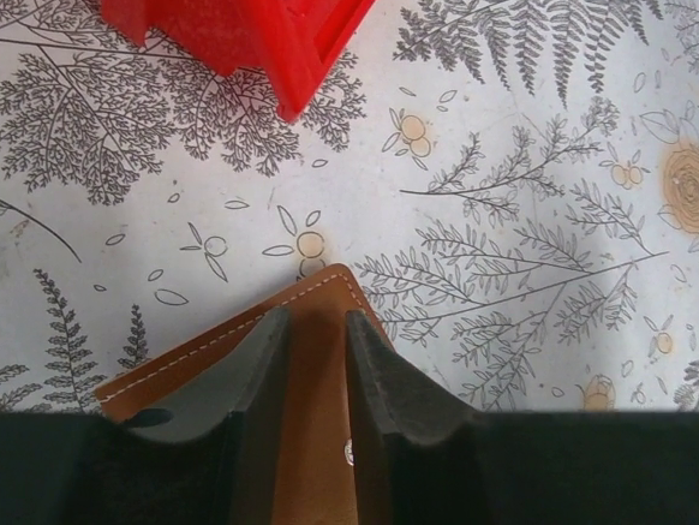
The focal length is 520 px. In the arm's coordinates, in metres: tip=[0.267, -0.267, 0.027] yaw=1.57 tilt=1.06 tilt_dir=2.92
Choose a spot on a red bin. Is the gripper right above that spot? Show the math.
Red bin: at (254, 13)
Spot straight below the gripper: (315, 319)
Error right in the picture ≈ -0.029 m
Error up in the picture ≈ 0.067 m
Picture right, in the arm's axes = (cos(yaw), sin(yaw)) = (cos(1.57), sin(1.57)) = (0.001, 1.000)
Picture up, in the arm's axes = (-sin(yaw), cos(yaw)) = (-1.000, 0.001)
Move = error right × picture right + error up × picture up = -0.029 × (0.001, 1.000) + 0.067 × (-1.000, 0.001) = (-0.067, -0.029) m
New position = tip + move = (0.267, -0.267) + (-0.067, -0.029) = (0.200, -0.296) m
Length of the move = √((-0.067)² + (-0.029)²) = 0.073 m
Lined up (within 0.02 m)? 0.073 ≥ 0.02, so no
